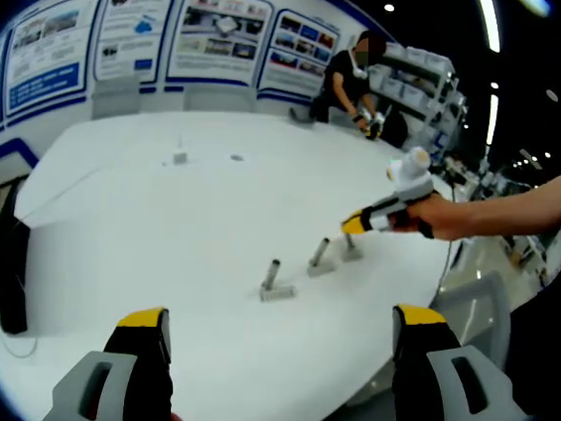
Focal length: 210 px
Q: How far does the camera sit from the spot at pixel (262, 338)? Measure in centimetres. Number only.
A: 22.8
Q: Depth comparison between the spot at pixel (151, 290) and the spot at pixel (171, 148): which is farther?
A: spot at pixel (171, 148)
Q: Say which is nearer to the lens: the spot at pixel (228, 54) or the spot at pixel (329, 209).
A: spot at pixel (329, 209)
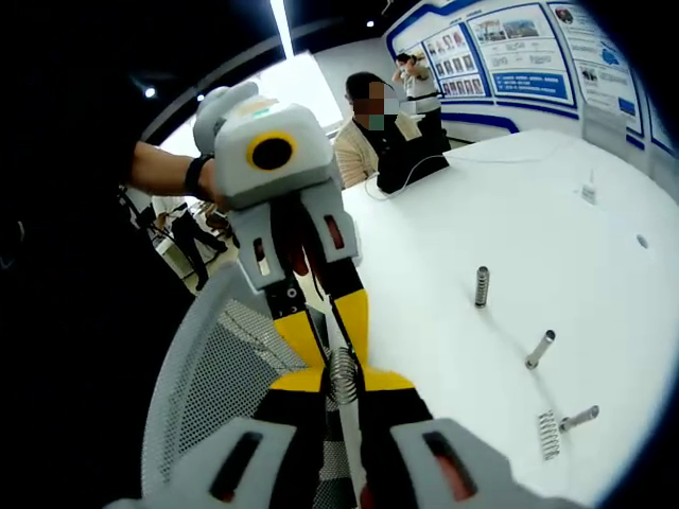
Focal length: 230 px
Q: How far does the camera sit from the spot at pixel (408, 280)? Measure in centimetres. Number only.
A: 31.3
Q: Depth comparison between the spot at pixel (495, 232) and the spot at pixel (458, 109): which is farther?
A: spot at pixel (458, 109)
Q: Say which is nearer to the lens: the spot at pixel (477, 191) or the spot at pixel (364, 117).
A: spot at pixel (477, 191)
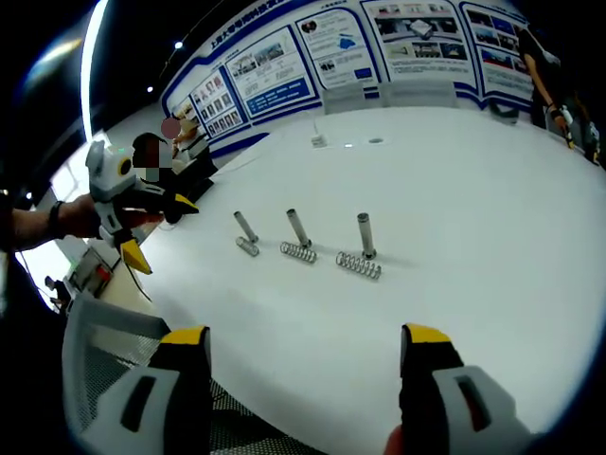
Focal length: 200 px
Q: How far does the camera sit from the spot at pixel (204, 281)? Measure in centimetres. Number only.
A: 28.6
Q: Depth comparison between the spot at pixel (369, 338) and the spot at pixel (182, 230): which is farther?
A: spot at pixel (182, 230)
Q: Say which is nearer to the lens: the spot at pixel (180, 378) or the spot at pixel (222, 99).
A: spot at pixel (180, 378)
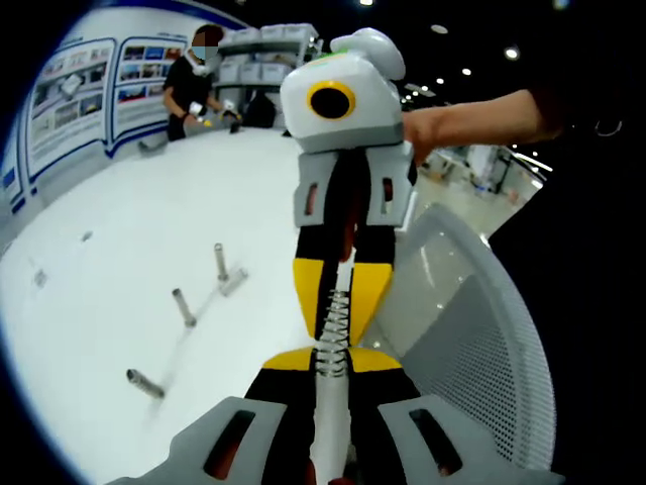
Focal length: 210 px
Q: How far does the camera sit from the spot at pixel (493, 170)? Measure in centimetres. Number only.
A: 429.5
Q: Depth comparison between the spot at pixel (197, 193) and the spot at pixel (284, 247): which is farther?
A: spot at pixel (197, 193)
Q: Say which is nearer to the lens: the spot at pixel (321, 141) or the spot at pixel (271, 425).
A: spot at pixel (271, 425)
